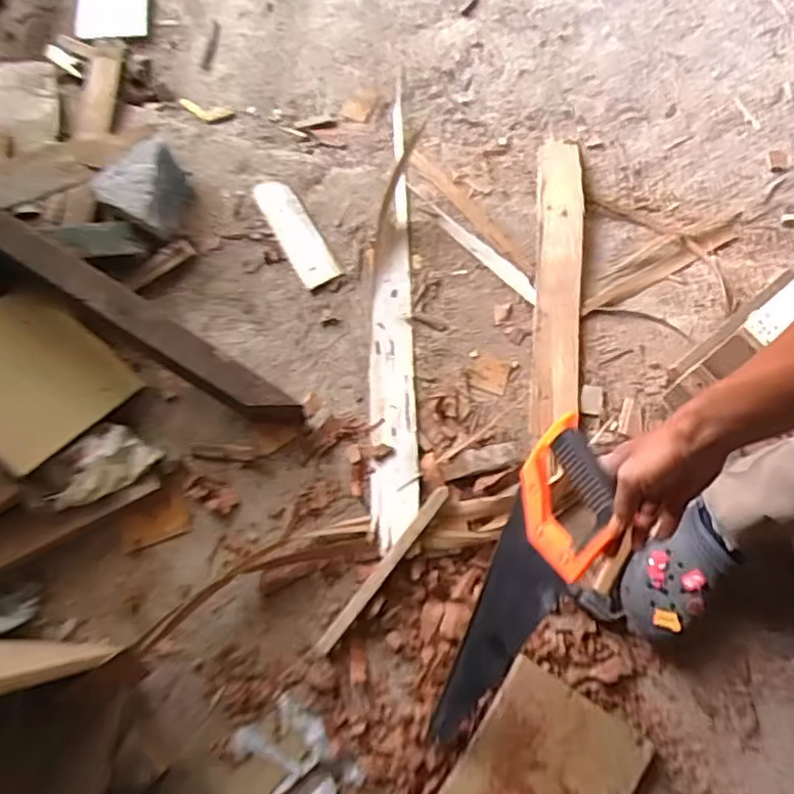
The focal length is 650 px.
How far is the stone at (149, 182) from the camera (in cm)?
99.7
